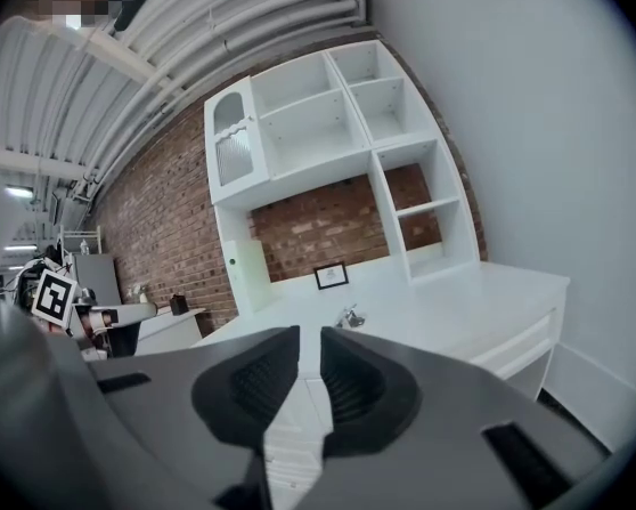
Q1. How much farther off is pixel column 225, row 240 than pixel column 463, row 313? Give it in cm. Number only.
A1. 39.9

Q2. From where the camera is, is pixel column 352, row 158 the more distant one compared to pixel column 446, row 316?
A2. yes

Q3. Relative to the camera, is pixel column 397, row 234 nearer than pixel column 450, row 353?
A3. no

